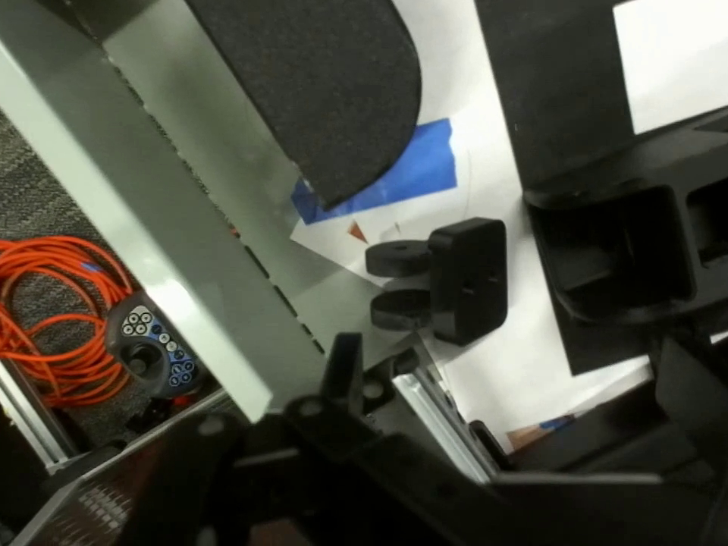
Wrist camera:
the spot at pixel (122, 170) depth (from camera) - 157 millimetres
closer to camera (the spot at pixel (710, 140) vs the spot at pixel (189, 497)) - The spot at pixel (189, 497)
the spot at pixel (508, 354) z distance from camera - 209 millimetres
the spot at pixel (189, 497) to the spot at pixel (122, 170) straight line - 100 millimetres
depth of the spot at pixel (381, 200) - 197 millimetres
real distance the spot at pixel (381, 200) to the spot at pixel (710, 140) - 104 millimetres
